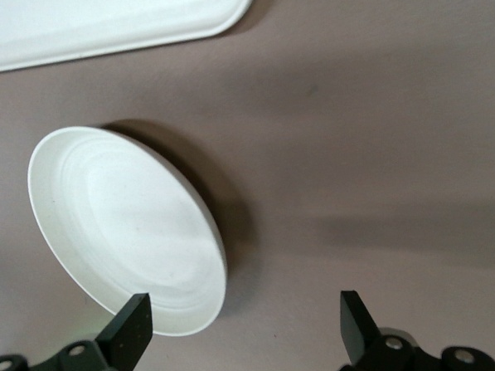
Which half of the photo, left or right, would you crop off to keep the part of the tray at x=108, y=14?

right

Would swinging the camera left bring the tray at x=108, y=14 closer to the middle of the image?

yes

